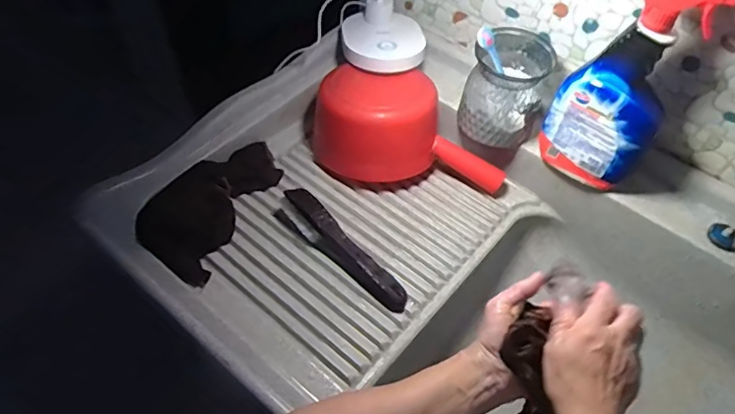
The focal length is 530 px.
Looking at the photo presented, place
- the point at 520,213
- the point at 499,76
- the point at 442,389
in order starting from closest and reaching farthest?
the point at 442,389
the point at 499,76
the point at 520,213

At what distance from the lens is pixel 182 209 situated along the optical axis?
0.655 m

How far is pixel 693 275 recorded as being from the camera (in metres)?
0.685

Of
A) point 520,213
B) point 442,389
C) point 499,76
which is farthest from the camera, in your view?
point 520,213

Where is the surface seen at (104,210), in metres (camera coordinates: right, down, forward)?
(-0.309, 0.004, 0.627)

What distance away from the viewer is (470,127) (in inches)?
28.66

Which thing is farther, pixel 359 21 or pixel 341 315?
pixel 359 21

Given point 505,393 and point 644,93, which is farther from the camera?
point 644,93

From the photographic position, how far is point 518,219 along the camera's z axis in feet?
2.481

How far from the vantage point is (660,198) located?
2.270ft

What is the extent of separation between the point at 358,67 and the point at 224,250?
31.3cm

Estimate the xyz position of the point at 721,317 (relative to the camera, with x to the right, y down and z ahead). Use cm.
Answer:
(45.4, 14.2, 68.3)

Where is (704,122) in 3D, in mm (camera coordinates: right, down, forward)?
(410, -103, 647)

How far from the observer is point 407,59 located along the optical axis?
2.484 feet

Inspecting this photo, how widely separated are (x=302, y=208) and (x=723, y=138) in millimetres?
522

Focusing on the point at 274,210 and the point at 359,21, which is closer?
the point at 274,210

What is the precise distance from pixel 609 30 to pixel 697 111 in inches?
5.65

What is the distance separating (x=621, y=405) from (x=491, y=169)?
0.363 m

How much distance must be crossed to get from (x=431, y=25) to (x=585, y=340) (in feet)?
1.797

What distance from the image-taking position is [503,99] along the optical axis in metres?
0.686

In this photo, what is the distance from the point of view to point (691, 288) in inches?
27.39

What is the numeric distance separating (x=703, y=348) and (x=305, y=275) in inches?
22.03

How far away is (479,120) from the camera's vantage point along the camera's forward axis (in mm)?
708
